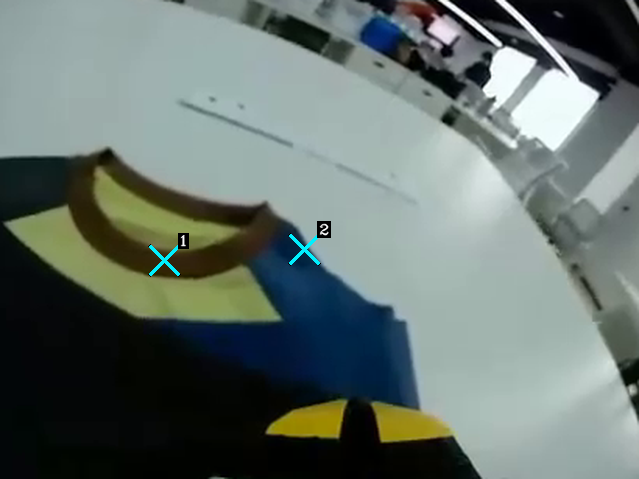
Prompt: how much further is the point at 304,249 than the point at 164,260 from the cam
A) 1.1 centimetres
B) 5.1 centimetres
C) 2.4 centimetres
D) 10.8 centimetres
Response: B

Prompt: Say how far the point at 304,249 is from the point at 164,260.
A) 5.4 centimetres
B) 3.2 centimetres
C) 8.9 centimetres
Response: C

